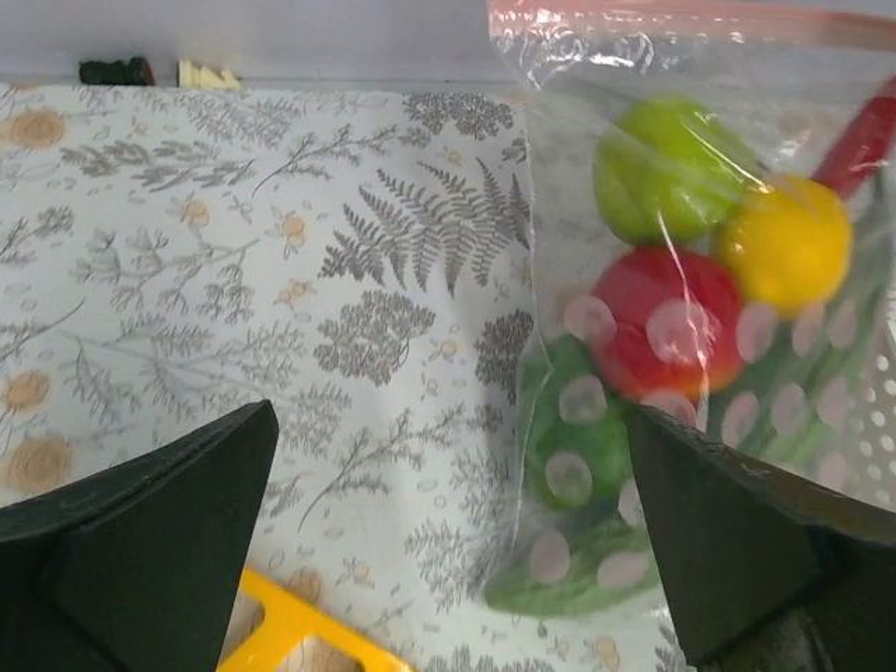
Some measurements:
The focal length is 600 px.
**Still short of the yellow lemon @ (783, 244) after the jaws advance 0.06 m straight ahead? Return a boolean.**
True

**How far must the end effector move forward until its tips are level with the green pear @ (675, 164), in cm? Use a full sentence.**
To be level with the green pear @ (675, 164), the gripper must still advance 15.6 cm.

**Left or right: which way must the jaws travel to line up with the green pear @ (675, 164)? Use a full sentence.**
Compared with the jaws, the green pear @ (675, 164) is off to the right.

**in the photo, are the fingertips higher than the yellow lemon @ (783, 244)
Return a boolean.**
False.

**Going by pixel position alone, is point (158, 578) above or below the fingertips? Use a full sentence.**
Point (158, 578) appears below the fingertips in the image.

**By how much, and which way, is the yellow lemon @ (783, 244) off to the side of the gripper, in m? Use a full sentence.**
The lateral offset of the yellow lemon @ (783, 244) from the gripper fingertips is 0.149 m to the right.

